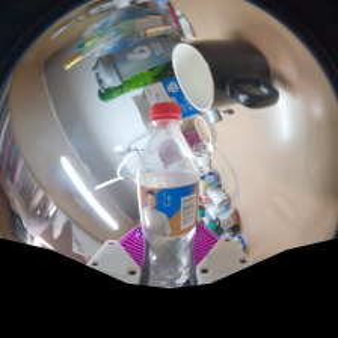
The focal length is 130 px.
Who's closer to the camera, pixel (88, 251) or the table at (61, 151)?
Pixel (88, 251).
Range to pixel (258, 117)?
160mm.
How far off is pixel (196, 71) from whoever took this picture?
133mm.
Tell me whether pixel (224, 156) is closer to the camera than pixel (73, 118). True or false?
True.
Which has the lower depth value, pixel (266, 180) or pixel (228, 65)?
Pixel (228, 65).
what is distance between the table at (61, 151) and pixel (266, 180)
584mm.
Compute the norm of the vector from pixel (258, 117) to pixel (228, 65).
112mm.
